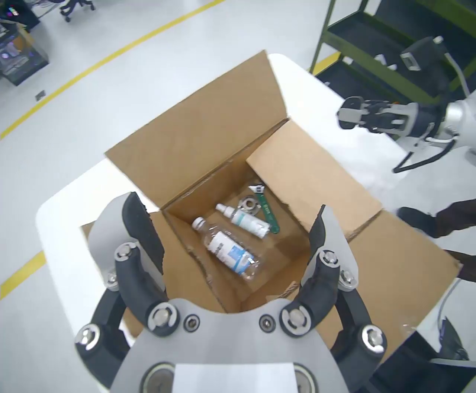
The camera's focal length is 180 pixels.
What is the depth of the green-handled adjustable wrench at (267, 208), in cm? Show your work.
Actual size ≈ 12.9 cm
Endpoints: (255, 185), (279, 231)
Apparent size = sqrt((279 - 255)^2 + (231 - 185)^2) = 52 px
Depth = focal length * actual size / apparent size = 180 * 12.9 / 52 = 44.7 cm
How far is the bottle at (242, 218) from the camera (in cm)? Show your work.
Actual size ≈ 13.6 cm
Endpoints: (216, 204), (267, 232)
Apparent size = sqrt((267 - 216)^2 + (232 - 204)^2) = 58 px
Depth = focal length * actual size / apparent size = 180 * 13.6 / 58 = 42.2 cm
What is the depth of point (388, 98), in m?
1.02
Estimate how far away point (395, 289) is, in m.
0.22
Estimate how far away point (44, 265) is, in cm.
108.3
